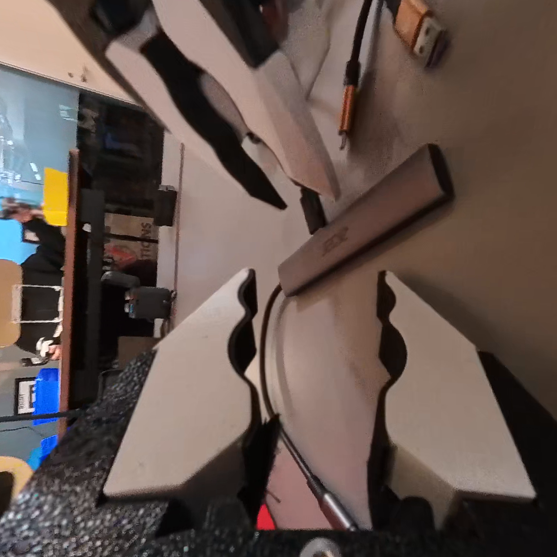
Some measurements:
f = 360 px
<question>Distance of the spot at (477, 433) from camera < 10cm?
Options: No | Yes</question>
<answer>Yes</answer>
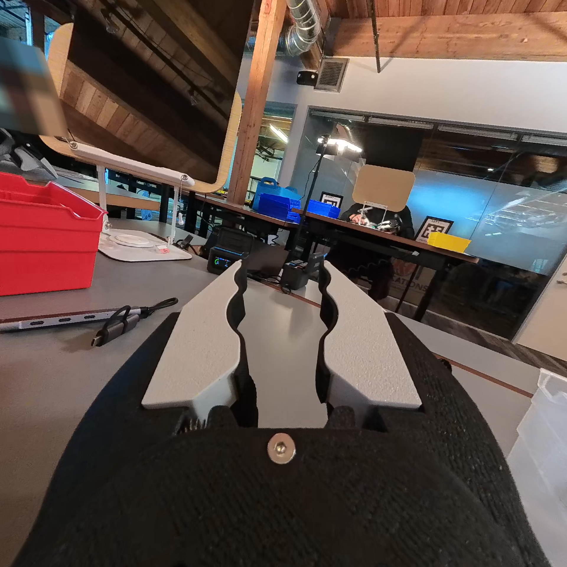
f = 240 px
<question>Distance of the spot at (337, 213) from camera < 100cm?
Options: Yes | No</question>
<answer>No</answer>
